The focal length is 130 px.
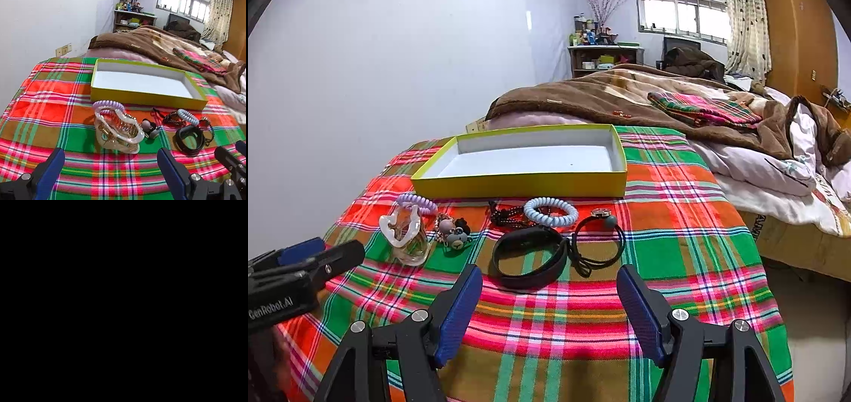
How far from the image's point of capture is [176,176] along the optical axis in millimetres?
73

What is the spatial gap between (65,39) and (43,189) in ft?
4.518

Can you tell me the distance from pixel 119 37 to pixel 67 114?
0.535m

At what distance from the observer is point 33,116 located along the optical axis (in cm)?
20.3

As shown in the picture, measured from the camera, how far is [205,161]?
7.42 inches

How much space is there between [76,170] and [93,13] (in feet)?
5.927

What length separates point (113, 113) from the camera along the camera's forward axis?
202mm

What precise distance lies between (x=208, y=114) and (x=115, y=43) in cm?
47.5

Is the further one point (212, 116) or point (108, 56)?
point (108, 56)

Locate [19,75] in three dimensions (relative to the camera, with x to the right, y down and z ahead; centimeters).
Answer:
(-74.1, -19.9, 75.9)

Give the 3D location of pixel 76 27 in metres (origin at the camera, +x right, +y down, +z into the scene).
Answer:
(-0.477, -0.807, 1.245)

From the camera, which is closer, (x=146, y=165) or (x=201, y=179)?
(x=201, y=179)

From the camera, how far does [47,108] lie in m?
0.224

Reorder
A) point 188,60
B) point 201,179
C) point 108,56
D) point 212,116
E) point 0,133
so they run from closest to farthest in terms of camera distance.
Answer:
point 201,179 → point 0,133 → point 212,116 → point 108,56 → point 188,60

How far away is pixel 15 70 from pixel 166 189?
103.8 cm

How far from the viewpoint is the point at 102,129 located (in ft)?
0.599

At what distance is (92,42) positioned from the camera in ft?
1.999

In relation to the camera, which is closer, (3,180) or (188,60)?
(3,180)

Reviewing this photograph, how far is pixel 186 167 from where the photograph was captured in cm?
17.7

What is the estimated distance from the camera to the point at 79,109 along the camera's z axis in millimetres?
239

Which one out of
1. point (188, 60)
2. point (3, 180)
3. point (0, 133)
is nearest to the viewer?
point (3, 180)

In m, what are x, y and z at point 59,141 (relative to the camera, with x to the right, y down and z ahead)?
(-0.097, 0.062, 0.180)

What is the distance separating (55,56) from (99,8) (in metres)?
1.036
